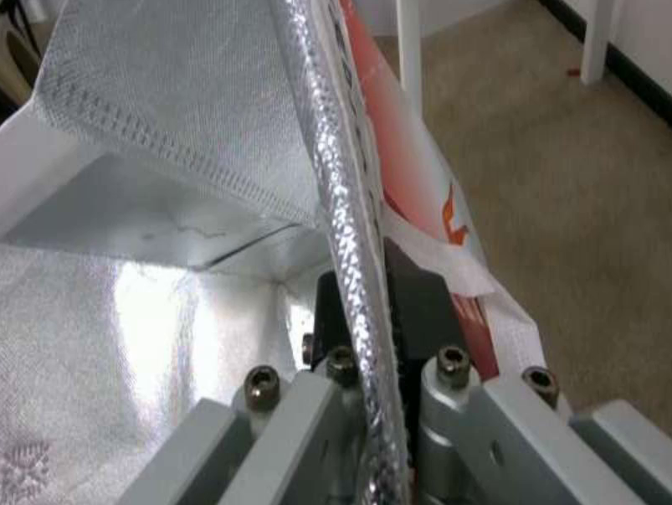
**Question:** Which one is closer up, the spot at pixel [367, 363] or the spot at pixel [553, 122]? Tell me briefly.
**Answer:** That's the spot at pixel [367, 363].

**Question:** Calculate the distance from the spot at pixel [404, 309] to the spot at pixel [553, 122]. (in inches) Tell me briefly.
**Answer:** Estimated: 44.7 in.

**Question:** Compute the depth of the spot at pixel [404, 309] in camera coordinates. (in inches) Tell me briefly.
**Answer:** Approximately 4.4 in.

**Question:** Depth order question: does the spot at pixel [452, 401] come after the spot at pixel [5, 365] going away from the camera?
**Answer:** No.

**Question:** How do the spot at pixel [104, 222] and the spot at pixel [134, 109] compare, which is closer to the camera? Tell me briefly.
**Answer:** Should be the spot at pixel [134, 109].

